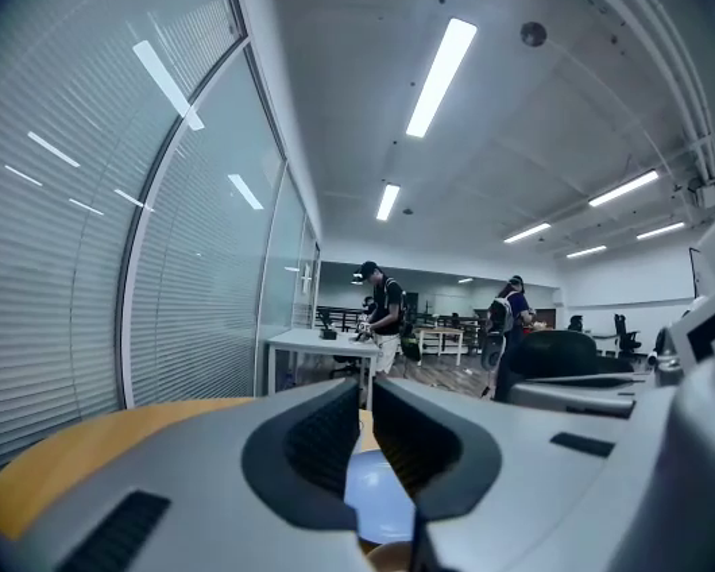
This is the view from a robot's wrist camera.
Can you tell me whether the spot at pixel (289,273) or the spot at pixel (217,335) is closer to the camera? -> spot at pixel (217,335)
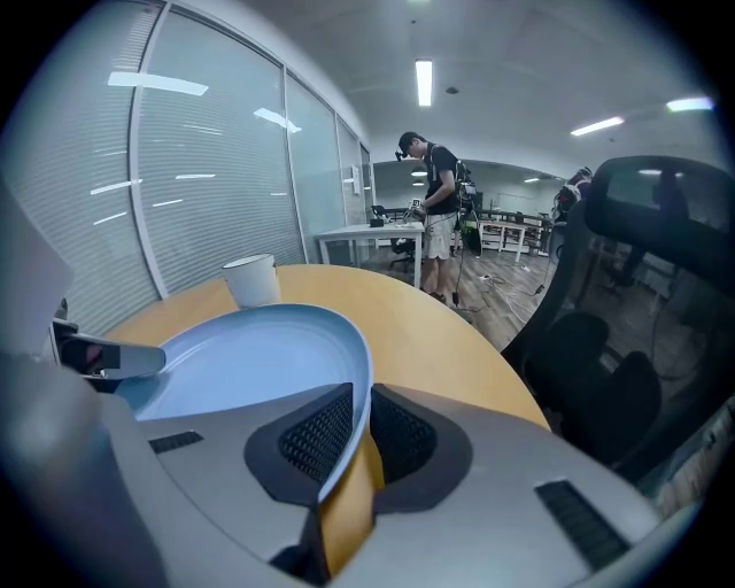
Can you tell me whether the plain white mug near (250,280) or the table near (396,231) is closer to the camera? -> plain white mug
